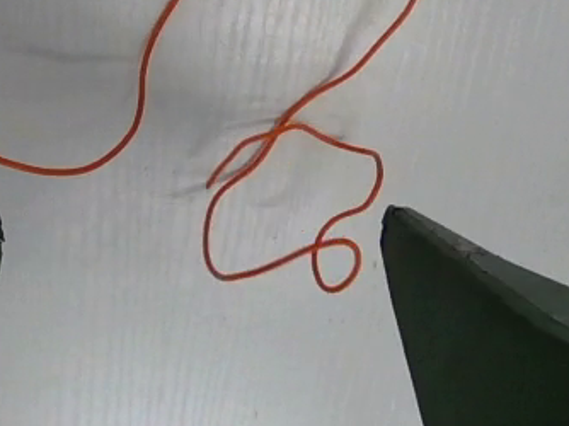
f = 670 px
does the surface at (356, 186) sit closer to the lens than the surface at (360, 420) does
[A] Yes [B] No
A
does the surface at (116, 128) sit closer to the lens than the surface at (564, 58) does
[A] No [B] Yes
B
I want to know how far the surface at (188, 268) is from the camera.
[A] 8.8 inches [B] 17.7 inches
A
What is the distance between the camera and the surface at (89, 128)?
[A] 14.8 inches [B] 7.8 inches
B
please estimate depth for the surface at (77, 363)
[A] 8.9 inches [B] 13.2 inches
A
